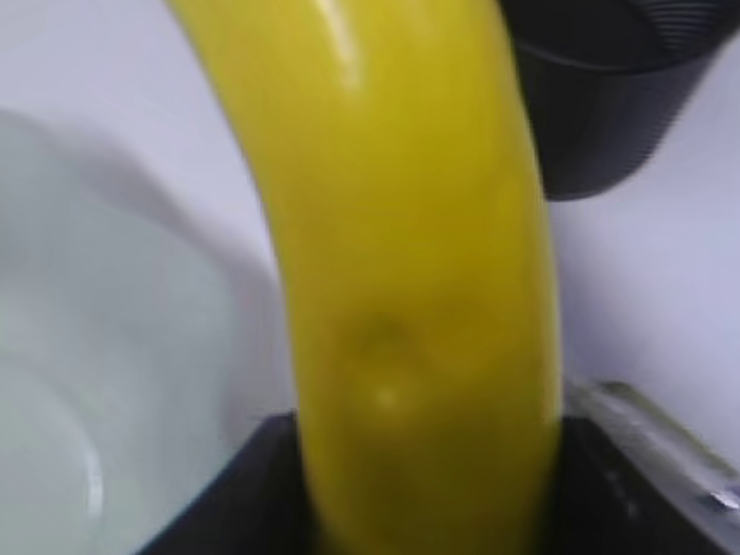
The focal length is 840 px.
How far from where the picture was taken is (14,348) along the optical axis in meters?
0.260

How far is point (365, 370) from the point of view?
92mm

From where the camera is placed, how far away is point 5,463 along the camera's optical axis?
0.835ft

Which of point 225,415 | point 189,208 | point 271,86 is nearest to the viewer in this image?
point 271,86

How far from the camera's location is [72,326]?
0.259 m

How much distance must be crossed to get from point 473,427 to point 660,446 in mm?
162

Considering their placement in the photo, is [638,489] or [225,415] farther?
[225,415]

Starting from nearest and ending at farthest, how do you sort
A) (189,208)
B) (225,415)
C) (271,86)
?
(271,86) → (225,415) → (189,208)

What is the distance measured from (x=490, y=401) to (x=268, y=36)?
0.148 ft

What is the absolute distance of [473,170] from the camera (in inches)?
3.37

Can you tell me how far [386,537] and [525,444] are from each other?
19 mm

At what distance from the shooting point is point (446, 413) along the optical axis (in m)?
0.092

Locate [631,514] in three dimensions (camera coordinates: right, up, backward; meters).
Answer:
(0.028, -0.025, -0.089)

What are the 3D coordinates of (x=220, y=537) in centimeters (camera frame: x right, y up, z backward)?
(-1.5, -2.6, -8.6)

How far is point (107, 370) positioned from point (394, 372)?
0.185 m

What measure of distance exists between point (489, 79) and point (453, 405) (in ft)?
0.114

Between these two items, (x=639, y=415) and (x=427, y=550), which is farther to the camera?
(x=639, y=415)

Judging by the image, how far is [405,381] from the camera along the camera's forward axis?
9.1 cm

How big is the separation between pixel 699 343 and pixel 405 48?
19.7 cm

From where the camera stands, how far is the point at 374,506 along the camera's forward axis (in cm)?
9.6

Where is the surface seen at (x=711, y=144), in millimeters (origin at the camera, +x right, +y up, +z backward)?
(108, 42, -261)

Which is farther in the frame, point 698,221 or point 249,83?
point 698,221

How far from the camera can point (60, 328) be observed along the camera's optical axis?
26.0 cm
